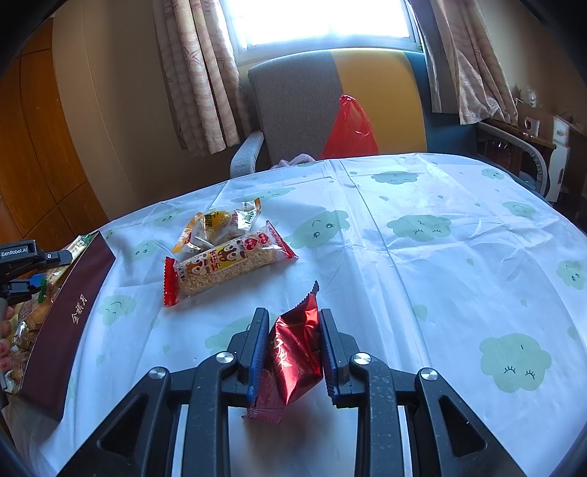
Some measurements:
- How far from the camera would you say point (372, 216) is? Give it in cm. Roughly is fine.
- It's 21 centimeters away.
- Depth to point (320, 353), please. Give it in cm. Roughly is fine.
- It's roughly 9 centimeters from the lens.
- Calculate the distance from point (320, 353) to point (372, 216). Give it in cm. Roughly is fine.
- Close to 16 centimeters.
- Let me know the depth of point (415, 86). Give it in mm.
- Looks like 696 millimeters.
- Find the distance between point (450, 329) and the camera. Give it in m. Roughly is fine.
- The depth is 0.11 meters.
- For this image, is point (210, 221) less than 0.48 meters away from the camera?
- Yes.
